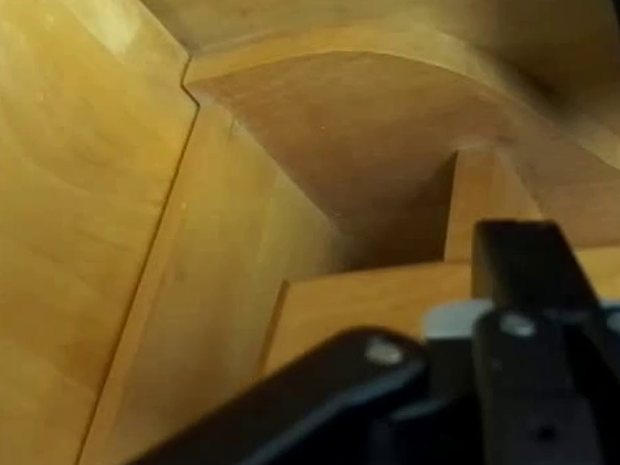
How far apart are point (453, 86) and point (149, 47) in real space, point to point? 12.4 cm
How far apart are point (367, 395) and point (89, 28) in real space, point to point? 28.0 cm
How far apart are point (76, 426) and point (441, 239) in real space, point to point? 20.2 cm
Please report the distance between the lens and point (441, 239). 46.3 cm
More than 24 cm between the camera and point (453, 86)? Yes
Which has the larger depth value, point (367, 395) or point (274, 146)? Point (274, 146)
What is the distance between the camera and point (149, 47)? 38.7 cm
